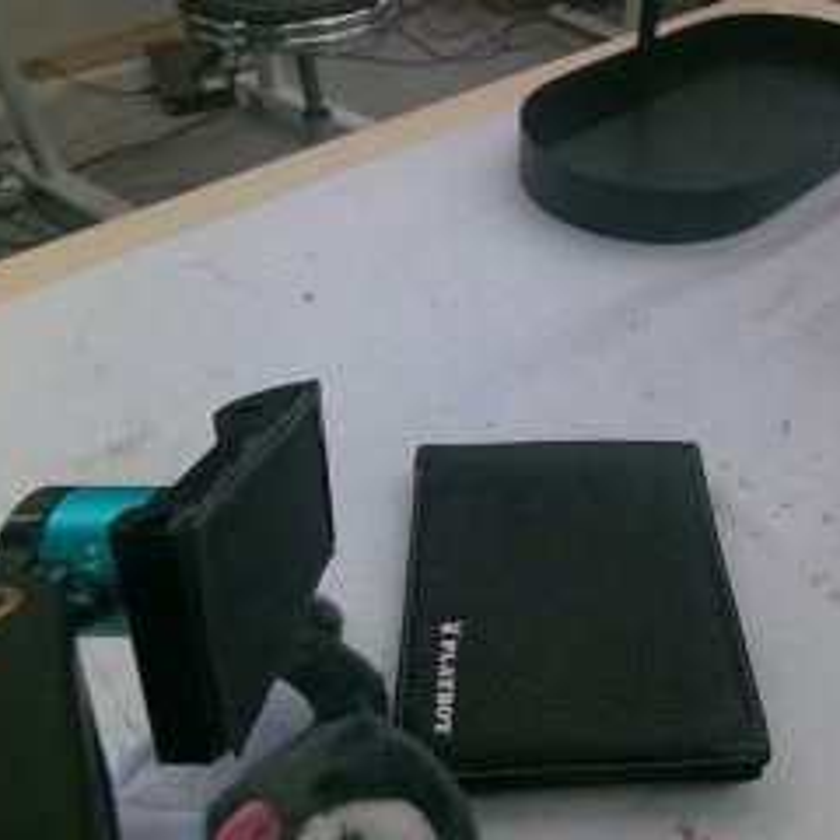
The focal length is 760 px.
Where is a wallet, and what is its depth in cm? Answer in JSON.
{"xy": [579, 603], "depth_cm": 21.9}
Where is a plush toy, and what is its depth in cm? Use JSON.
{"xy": [348, 789], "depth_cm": 14.4}
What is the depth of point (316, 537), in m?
0.096
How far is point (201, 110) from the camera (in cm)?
190.3
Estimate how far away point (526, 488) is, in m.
0.250
